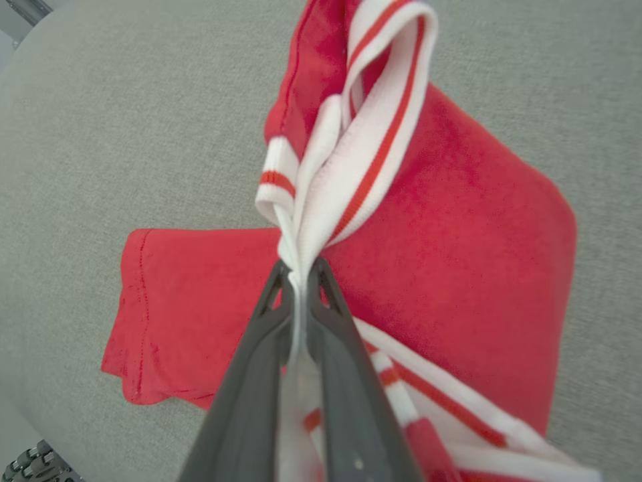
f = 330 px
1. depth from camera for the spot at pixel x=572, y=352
Roughly 17.2 centimeters from the viewpoint.
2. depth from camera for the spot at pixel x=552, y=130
Roughly 20.4 centimeters from the viewpoint.
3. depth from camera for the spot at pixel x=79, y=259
Roughly 27.0 centimeters from the viewpoint.
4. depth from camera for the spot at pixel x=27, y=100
Roughly 37.1 centimeters from the viewpoint.
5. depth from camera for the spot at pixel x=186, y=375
Roughly 20.3 centimeters from the viewpoint.
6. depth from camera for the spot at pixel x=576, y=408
Roughly 16.6 centimeters from the viewpoint.
